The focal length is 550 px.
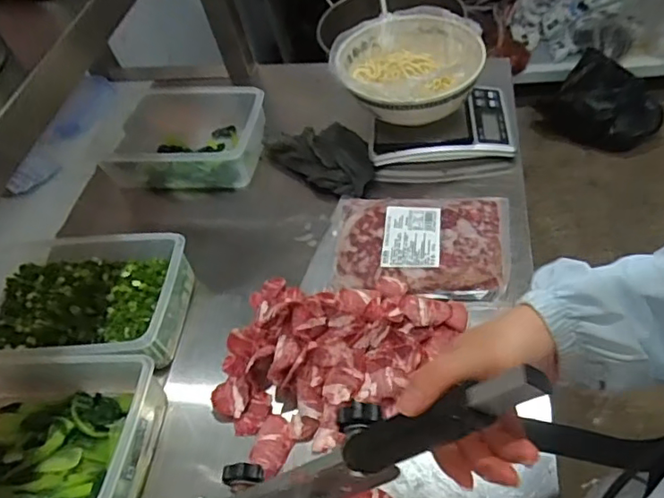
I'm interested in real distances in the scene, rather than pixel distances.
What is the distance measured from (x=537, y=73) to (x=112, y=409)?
1.811 meters

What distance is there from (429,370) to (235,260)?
632mm

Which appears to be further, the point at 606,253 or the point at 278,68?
the point at 606,253

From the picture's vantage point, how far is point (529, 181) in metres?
1.774

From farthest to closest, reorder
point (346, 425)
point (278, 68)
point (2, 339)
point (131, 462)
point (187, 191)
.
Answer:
point (278, 68)
point (187, 191)
point (2, 339)
point (131, 462)
point (346, 425)

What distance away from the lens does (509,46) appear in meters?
2.046

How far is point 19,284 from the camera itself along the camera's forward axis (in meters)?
0.725

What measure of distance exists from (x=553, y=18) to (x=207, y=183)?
1.672 meters

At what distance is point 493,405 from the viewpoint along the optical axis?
0.266 metres

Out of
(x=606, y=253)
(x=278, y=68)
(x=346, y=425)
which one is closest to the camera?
(x=346, y=425)

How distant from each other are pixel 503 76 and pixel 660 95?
1.402 m

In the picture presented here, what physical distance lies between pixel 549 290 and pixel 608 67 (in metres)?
1.767

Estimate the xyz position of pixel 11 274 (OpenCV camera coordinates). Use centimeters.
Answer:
(-37.4, 3.0, 73.1)

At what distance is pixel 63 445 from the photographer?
603mm

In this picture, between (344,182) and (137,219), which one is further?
(137,219)

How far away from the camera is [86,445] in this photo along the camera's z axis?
60.3 centimetres

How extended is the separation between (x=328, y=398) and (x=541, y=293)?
0.313 meters

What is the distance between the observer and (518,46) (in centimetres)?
203.3

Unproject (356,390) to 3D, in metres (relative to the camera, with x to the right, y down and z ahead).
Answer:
(0.028, 0.145, 0.569)

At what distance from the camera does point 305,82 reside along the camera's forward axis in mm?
1019

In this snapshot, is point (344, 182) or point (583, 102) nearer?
point (344, 182)

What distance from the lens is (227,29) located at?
967 mm

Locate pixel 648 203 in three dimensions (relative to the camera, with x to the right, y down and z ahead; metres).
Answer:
(1.052, -0.150, 1.675)
